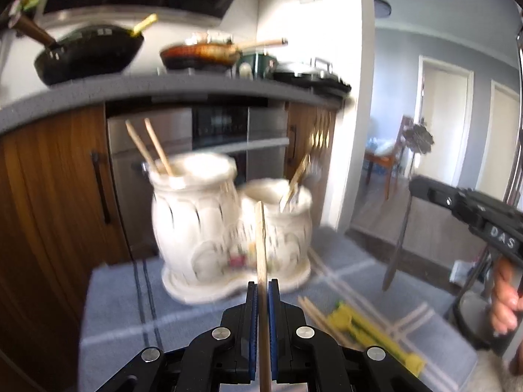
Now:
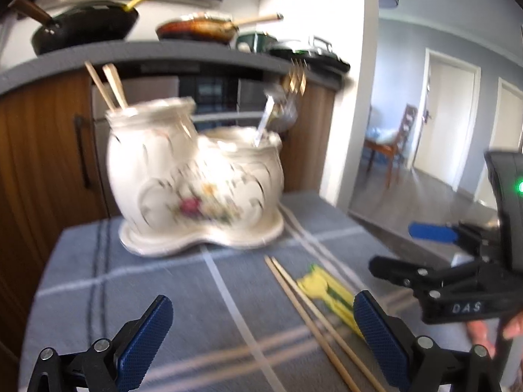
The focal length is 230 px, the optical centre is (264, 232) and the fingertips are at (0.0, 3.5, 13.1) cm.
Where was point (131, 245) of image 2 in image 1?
[176, 293]
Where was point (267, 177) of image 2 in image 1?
[303, 233]
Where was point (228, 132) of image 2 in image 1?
[260, 187]
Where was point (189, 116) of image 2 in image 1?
[232, 180]
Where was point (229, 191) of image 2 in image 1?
[272, 249]
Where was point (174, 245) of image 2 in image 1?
[220, 293]
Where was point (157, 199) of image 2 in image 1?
[210, 260]
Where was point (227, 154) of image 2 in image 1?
[271, 217]
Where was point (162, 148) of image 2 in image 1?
[214, 215]
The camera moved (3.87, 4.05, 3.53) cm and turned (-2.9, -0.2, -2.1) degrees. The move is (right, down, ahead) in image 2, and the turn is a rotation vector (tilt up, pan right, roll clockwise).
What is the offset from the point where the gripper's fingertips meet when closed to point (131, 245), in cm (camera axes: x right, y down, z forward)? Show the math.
In image 1: (176, 293)
Lens distortion: too large to triangulate
Estimated depth ≈ 20.7 cm
Right of the camera ≈ -13.6 cm
Down from the camera ≈ 1.3 cm
Offset = (right, down, depth) - fingertips = (-13.6, 1.3, 20.7) - (0.0, 3.5, 13.1) = (-13.6, -2.2, 7.6) cm
Between the fingers? no
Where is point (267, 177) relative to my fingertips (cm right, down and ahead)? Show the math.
In image 1: (303, 233)
Lens distortion: small
Corrected for the turn = (303, 233) rotated by (2.9, 0.2, 2.1) degrees = (304, 223)
Shift in y = 223 - 177 = 46 px
Pixels from centre = 223 - 232 = -9 px
Depth = (focal length × move down - pixels from centre × move ahead) / shift = (230 × 4.05 - (-9) × 3.53) / 46 = (931.5 - (-31.77)) / 46 = 963.27 / 46 = 20.9 cm
Right of the camera ≈ 0.4 cm
Down from the camera ≈ -5.2 cm
Offset = (right, down, depth) - fingertips = (0.4, -5.2, 20.9) - (0.0, 3.5, 13.1) = (0.4, -8.7, 7.8) cm
Between the fingers? no
